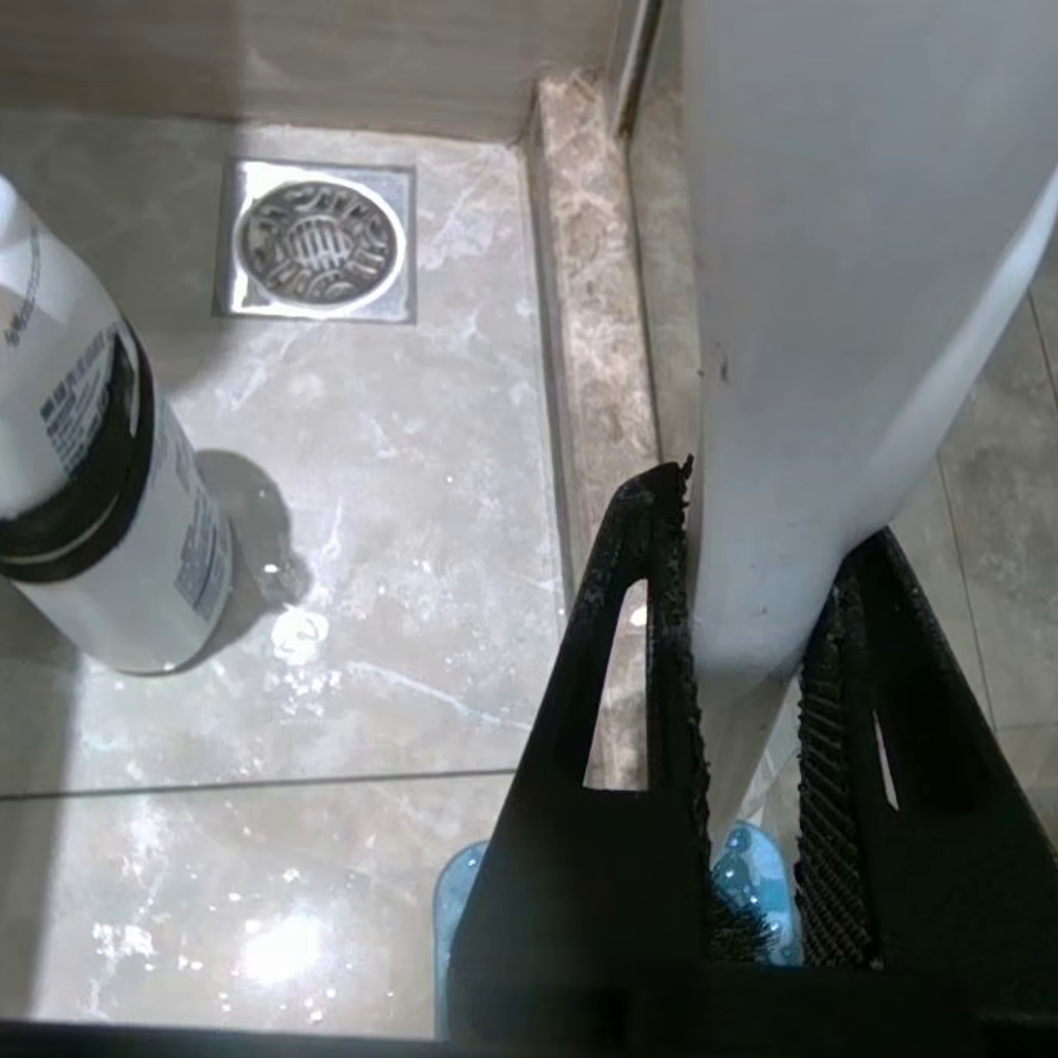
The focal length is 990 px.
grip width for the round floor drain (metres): 0.082
